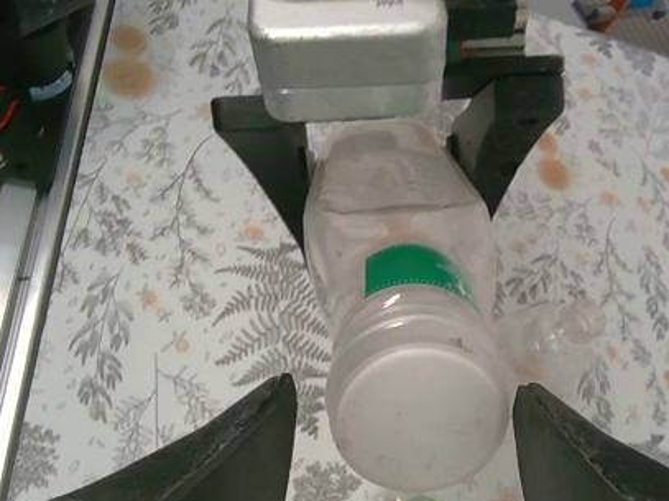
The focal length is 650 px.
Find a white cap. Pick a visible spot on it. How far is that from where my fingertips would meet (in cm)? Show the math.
Where the fingertips would meet: pixel (403, 396), depth: about 14.9 cm
White cap: pixel (419, 406), depth: about 13.7 cm
Forward = object depth - fingertip depth = 13.7 - 14.9 = -1.2 cm
Right of the fingertips: about 0.4 cm
Down from the fingertips: about 0.1 cm
Straight-line distance = sqrt(forward^2 + right^2 + down^2) = sqrt((-1.2)^2 + 0.4^2 + 0.1^2) = 1.3 cm
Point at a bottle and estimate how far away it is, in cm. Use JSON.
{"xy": [398, 225], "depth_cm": 19.1}
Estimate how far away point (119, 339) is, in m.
0.444
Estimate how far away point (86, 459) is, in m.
0.408
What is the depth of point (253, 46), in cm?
13.5
